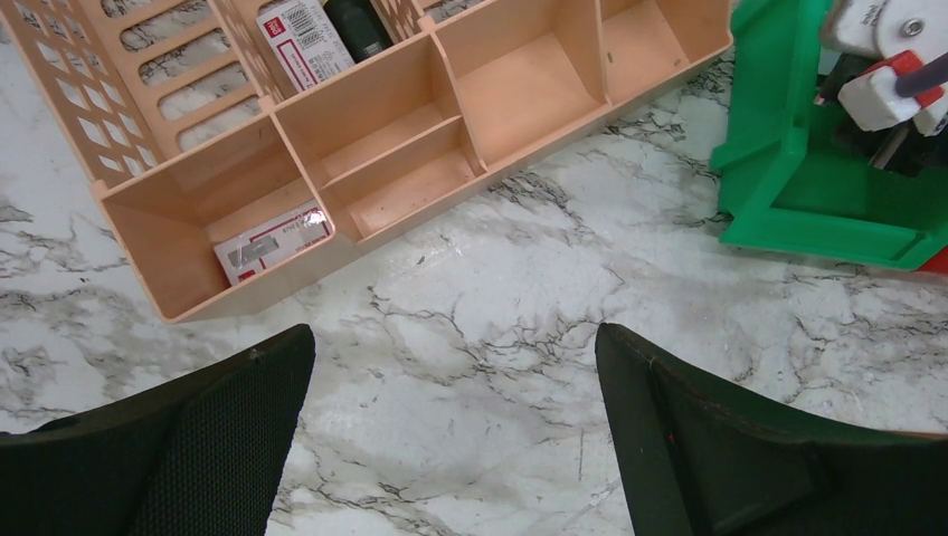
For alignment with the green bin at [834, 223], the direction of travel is right.
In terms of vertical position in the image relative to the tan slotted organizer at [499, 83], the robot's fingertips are further down.
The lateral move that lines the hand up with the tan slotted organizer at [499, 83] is 2.1 cm right.
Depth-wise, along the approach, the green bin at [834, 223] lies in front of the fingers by 11.2 cm.
